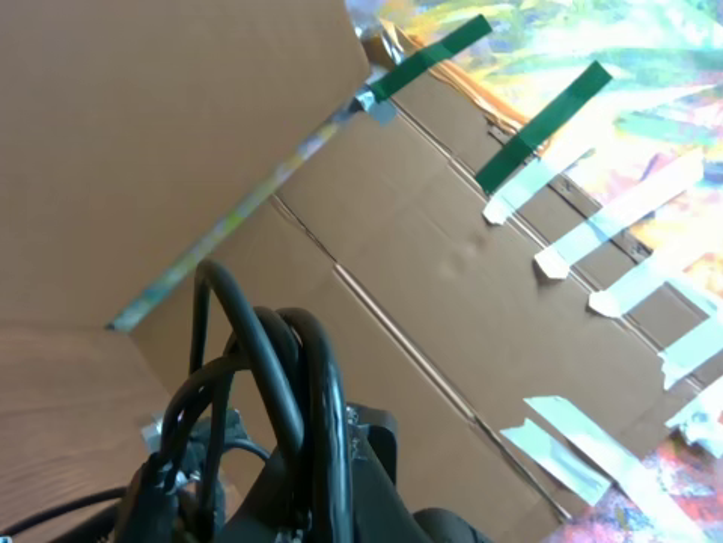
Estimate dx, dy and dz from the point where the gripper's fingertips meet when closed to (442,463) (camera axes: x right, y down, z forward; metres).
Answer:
(0.147, 0.304, 0.774)

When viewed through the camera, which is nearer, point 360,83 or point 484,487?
point 484,487

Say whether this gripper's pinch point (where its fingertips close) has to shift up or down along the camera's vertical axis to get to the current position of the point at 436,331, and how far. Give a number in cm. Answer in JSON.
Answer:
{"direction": "down", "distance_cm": 7.5}

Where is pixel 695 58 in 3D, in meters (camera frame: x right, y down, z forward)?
(0.608, -0.389, 0.922)

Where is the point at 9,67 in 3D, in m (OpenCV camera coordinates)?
(-0.366, -0.213, 0.484)

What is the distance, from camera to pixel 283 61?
2.526ft

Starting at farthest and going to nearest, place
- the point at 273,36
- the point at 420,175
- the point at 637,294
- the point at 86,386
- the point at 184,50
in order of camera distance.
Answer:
the point at 420,175 → the point at 637,294 → the point at 86,386 → the point at 273,36 → the point at 184,50

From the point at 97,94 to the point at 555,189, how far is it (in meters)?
0.760

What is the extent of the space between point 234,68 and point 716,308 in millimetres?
861

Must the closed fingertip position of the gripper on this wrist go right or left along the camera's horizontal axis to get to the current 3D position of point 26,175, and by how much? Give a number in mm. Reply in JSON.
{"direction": "left", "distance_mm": 417}

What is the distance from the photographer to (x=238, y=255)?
1.009 metres

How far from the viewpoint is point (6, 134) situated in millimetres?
533

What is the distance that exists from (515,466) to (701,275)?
1.469 feet

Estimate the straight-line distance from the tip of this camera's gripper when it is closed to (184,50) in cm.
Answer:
65.7

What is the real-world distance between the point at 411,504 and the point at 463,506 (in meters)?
0.087

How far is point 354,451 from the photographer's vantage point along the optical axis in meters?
0.079

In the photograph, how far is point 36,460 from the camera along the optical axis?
0.612m

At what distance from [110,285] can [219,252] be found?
224 millimetres

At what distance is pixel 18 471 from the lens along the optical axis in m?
0.579

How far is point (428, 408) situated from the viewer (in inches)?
35.02

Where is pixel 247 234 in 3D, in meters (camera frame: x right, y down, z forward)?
(-0.239, -0.077, 1.013)

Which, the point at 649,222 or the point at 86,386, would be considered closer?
the point at 86,386

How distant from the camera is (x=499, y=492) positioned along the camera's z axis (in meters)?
0.843

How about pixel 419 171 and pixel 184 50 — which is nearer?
pixel 184 50

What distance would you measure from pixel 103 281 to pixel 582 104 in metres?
0.948

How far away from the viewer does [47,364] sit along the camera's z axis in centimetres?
75.9

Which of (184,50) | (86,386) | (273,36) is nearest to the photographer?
(184,50)
